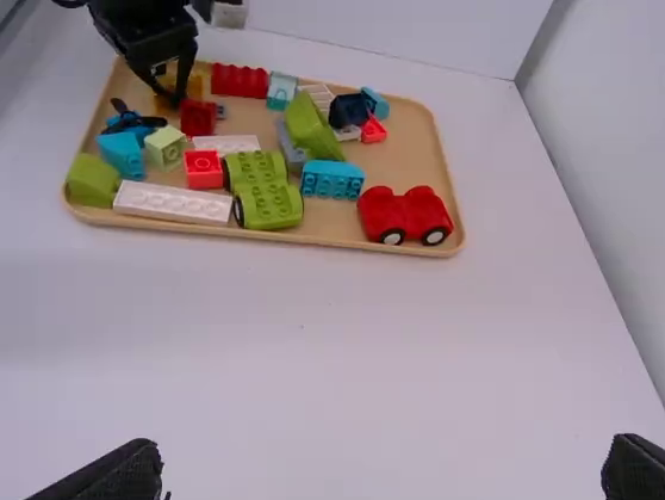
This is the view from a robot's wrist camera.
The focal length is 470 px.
distance from camera to the light blue block at column 337, row 179 ... 18 inches
